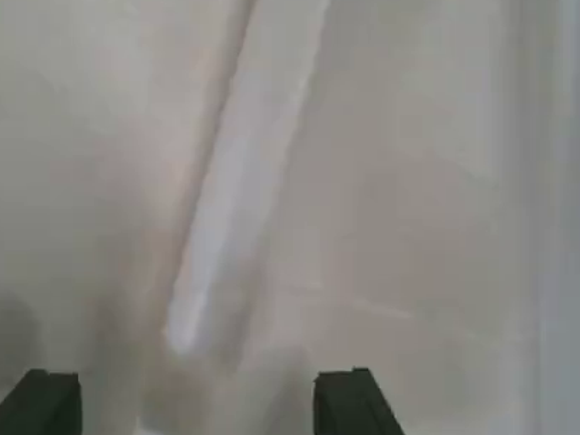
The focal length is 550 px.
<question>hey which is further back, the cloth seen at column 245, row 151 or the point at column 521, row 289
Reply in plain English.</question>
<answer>Seen from the camera, of the cloth seen at column 245, row 151 and the point at column 521, row 289 the further one is the point at column 521, row 289.</answer>
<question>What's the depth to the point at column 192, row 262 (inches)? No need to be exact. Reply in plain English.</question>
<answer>The estimated depth of the point at column 192, row 262 from the camera is 7 inches.</answer>
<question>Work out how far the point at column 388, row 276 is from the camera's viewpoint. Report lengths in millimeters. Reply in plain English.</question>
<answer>From the lens, the point at column 388, row 276 is about 205 millimeters away.</answer>
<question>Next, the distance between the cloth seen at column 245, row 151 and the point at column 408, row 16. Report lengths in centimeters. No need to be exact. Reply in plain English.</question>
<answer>Going straight from the cloth seen at column 245, row 151 to the point at column 408, row 16 covers 7 centimeters.</answer>
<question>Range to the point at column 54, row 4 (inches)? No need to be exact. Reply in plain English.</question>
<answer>Seen from the camera, the point at column 54, row 4 lies at a depth of 6 inches.</answer>
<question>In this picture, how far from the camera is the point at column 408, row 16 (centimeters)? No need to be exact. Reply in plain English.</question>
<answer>The depth of the point at column 408, row 16 is 19 centimeters.</answer>
